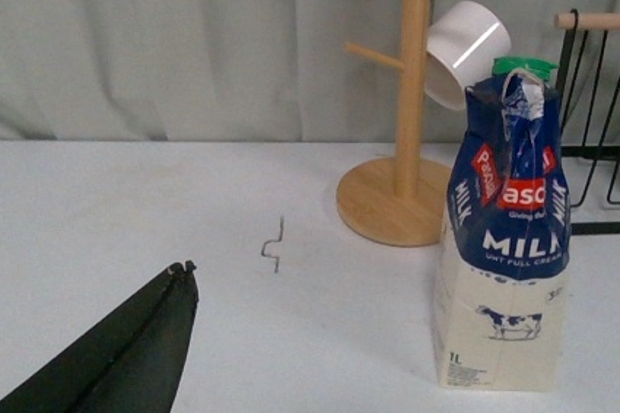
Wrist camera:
Ignoring sideways offset, the milk is ahead of the fingertips along the tool axis by 151 mm.
To center on the milk, the arm must translate right.
